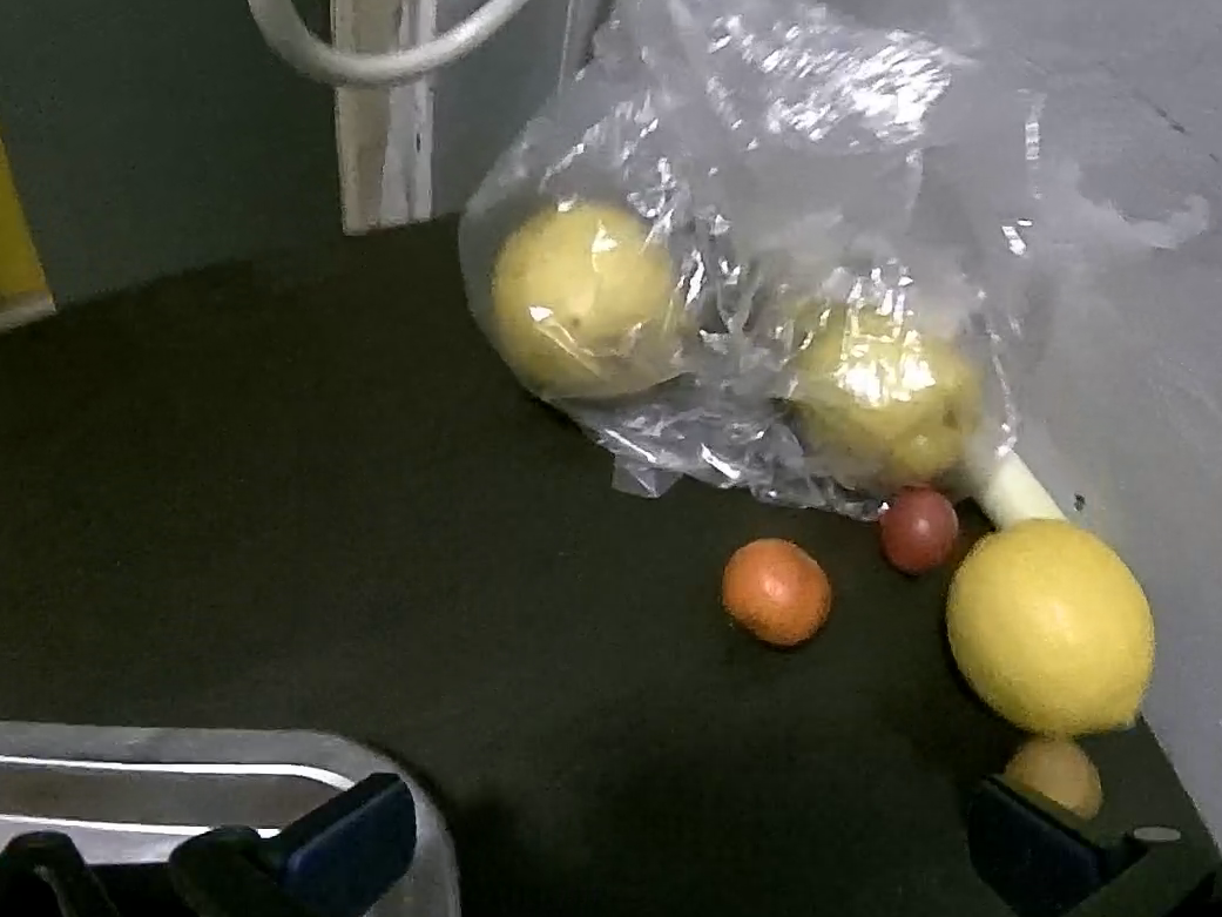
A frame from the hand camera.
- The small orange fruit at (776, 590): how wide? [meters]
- 0.030 meters.
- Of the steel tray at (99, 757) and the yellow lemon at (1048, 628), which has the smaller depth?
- The steel tray.
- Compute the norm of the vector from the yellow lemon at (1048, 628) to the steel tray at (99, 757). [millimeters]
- 233 millimeters.
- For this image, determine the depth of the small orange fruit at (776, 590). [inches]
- 8.7 inches.
